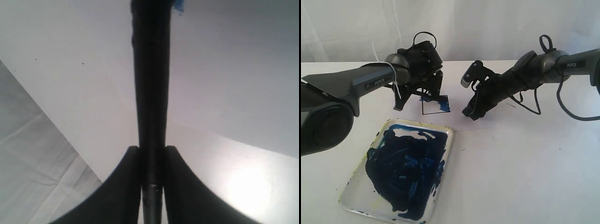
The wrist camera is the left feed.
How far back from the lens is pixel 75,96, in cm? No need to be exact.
Estimated at 24 cm.

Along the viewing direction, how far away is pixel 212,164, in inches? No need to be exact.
It's roughly 8 in from the lens.

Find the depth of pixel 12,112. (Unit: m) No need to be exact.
About 0.39 m.

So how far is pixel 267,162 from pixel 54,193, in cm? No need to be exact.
51 cm or so.

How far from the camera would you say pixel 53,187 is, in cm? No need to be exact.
Looks like 52 cm.

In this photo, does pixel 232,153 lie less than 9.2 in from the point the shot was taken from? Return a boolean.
True

